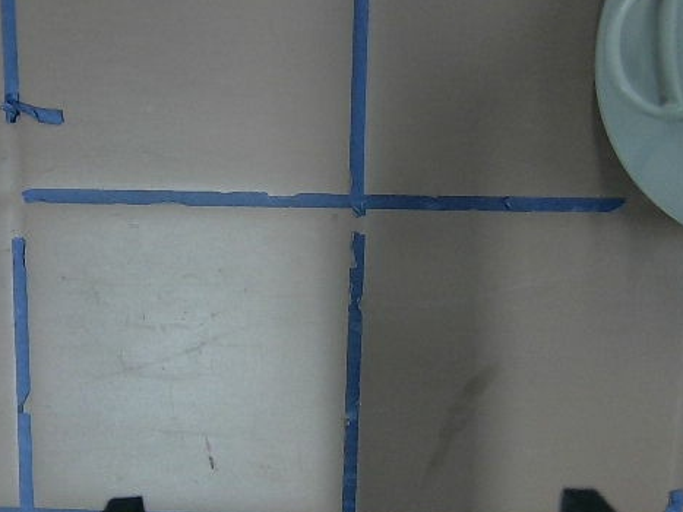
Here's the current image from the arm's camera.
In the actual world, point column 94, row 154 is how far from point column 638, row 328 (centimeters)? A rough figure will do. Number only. 40
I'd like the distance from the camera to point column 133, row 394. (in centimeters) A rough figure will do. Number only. 48
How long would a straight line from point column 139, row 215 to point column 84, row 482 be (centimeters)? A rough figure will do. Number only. 20
